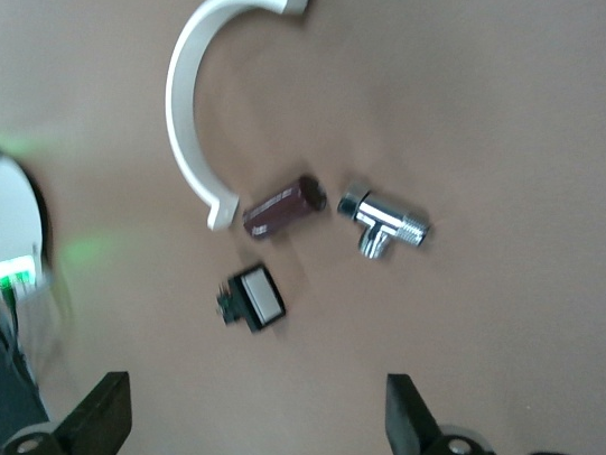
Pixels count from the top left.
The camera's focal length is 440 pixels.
Which is nearest the camera out of the spot at (121, 5) and the chrome valve fitting @ (383, 219)?
A: the spot at (121, 5)
B: the chrome valve fitting @ (383, 219)
B: the chrome valve fitting @ (383, 219)
Which is nearest the camera out of the white curved clamp @ (184, 105) and the spot at (186, 434)?
A: the white curved clamp @ (184, 105)
B: the spot at (186, 434)
A: the white curved clamp @ (184, 105)
Which is nearest the camera out of the spot at (179, 438) and the brown block @ (282, 207)?
A: the brown block @ (282, 207)
B: the spot at (179, 438)
A: the brown block @ (282, 207)
Which is nearest the camera out of the spot at (242, 267) and the spot at (509, 445)?
A: the spot at (509, 445)
B: the spot at (242, 267)
A: the spot at (509, 445)
Which is nearest the camera out of the spot at (561, 314) and the black square-faced switch @ (251, 298)?
A: the spot at (561, 314)
B: the black square-faced switch @ (251, 298)
A: the spot at (561, 314)
